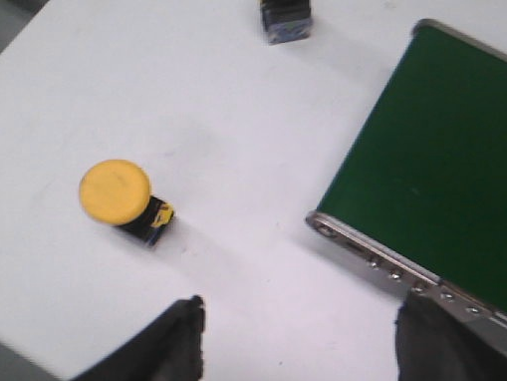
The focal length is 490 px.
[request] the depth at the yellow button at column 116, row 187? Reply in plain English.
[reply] Along the camera's viewing axis, the yellow button at column 116, row 187 is 269 mm out.
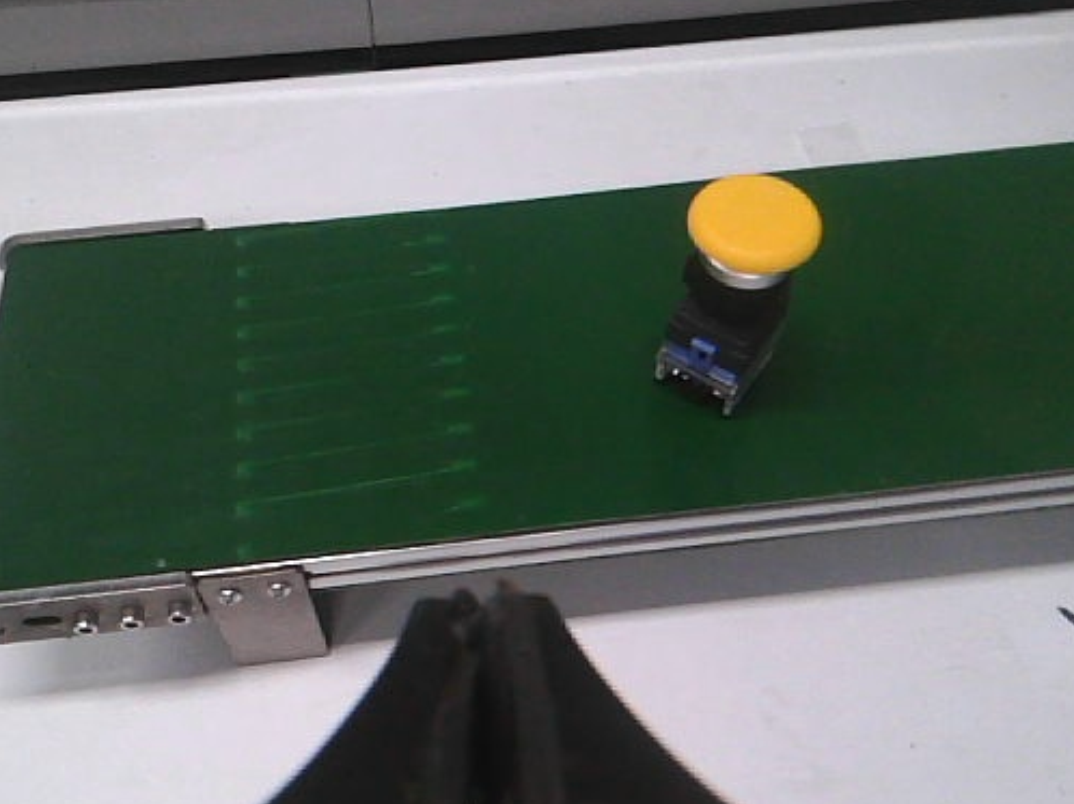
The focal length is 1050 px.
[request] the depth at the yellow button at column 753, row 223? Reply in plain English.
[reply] Along the camera's viewing axis, the yellow button at column 753, row 223 is 307 mm out.
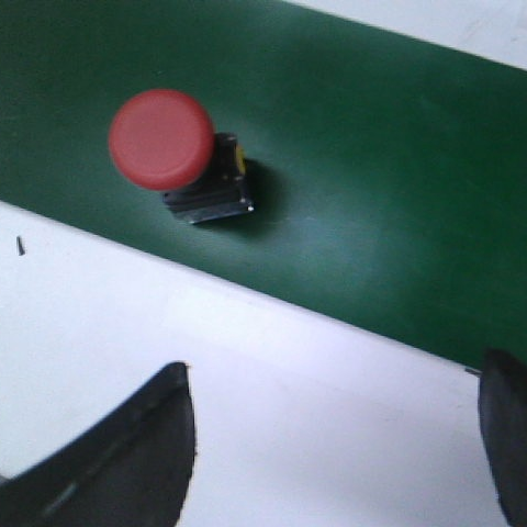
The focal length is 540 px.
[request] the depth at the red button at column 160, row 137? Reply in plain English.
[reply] Along the camera's viewing axis, the red button at column 160, row 137 is 196 mm out.
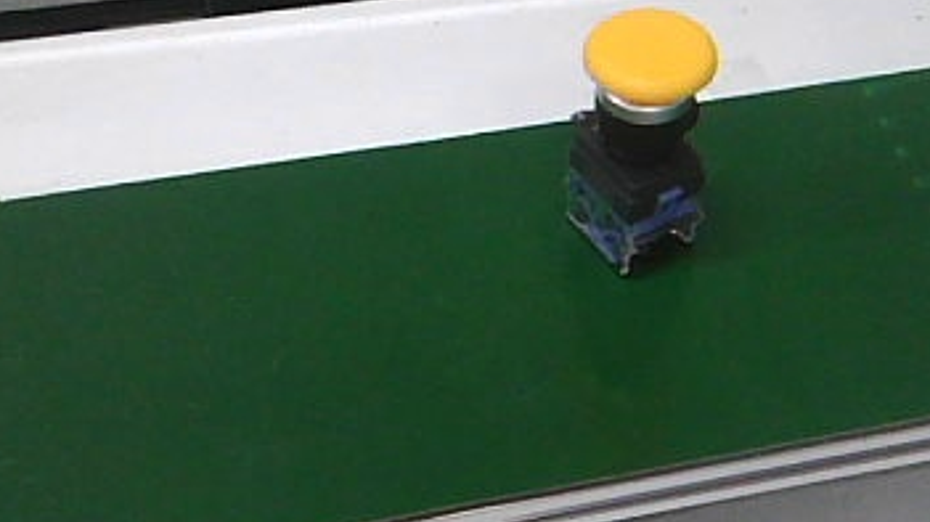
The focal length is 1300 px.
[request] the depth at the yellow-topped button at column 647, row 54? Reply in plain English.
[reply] Along the camera's viewing axis, the yellow-topped button at column 647, row 54 is 361 mm out.
